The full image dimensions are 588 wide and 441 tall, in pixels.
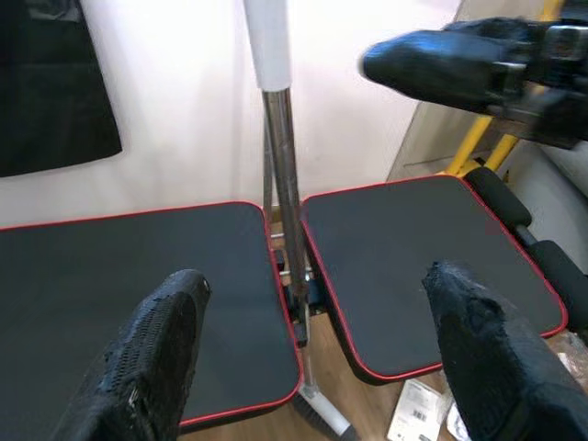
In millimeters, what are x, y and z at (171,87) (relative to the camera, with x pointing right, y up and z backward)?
(-247, 260, -725)

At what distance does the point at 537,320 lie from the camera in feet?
1.56

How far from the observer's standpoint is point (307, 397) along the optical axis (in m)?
0.82

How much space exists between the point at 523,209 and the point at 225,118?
60.6 centimetres

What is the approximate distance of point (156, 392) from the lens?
67 mm

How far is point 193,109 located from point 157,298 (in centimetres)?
76.8

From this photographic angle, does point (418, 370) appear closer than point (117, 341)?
No

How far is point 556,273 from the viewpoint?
0.52 m

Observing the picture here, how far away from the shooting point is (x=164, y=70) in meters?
0.69

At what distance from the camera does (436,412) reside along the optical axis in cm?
85.8

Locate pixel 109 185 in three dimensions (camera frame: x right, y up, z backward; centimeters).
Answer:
(-42.9, 8.2, -84.8)

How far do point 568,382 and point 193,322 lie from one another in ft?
0.24

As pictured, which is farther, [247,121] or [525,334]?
[247,121]

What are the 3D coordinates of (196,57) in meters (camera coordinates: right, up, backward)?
(-0.191, 0.307, -0.696)

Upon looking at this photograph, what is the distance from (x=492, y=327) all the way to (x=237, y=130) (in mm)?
846

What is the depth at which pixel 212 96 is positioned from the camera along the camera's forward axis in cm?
77.5

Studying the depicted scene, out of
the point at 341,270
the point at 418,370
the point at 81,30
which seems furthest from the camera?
the point at 81,30

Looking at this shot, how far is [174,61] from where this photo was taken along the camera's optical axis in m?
0.68

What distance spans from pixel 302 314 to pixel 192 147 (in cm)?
54.9

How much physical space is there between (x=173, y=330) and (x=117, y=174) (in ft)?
2.81

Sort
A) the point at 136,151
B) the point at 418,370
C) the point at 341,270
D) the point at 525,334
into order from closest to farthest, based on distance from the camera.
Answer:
the point at 525,334 < the point at 418,370 < the point at 341,270 < the point at 136,151

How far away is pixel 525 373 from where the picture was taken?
0.06 metres

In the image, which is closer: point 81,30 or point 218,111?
point 81,30
